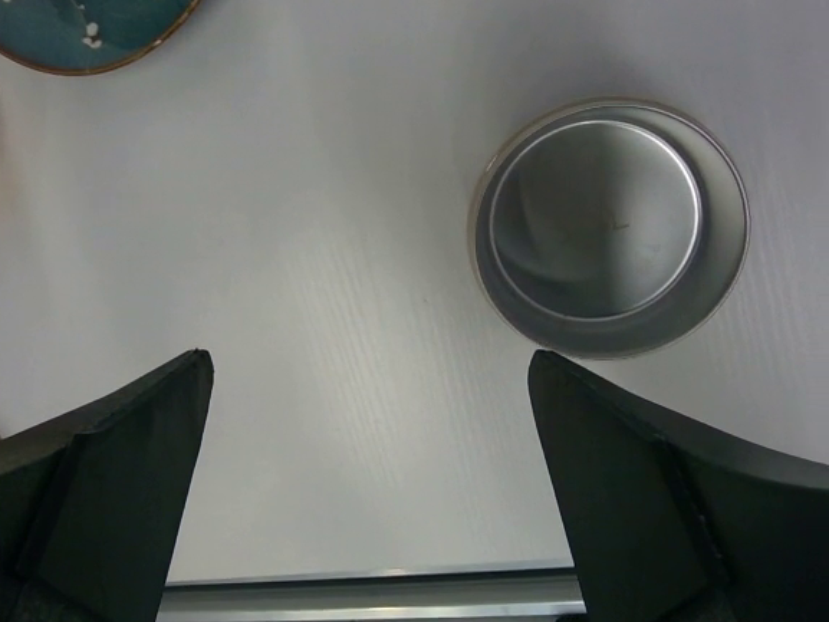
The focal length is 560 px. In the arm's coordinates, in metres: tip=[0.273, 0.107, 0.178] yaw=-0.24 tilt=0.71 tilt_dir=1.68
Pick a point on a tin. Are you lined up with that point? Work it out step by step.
Tin: pixel (601, 220)
Spot straight below the gripper: (458, 264)
Error right in the picture ≈ 0.071 m
Error up in the picture ≈ 0.026 m
Picture right, in the arm's axes = (cos(yaw), sin(yaw)) = (cos(-0.24), sin(-0.24)) = (0.971, -0.238)
Picture up, in the arm's axes = (-sin(yaw), cos(yaw)) = (0.238, 0.971)
Move = error right × picture right + error up × picture up = 0.071 × (0.971, -0.238) + 0.026 × (0.238, 0.971) = (0.075, 0.008) m
Goal = tip + move = (0.273, 0.107) + (0.075, 0.008) = (0.348, 0.115) m
Distance to move = √(0.075² + 0.008²) = 0.075 m
Lined up (within 0.02 m)? 0.075 ≥ 0.02, so no
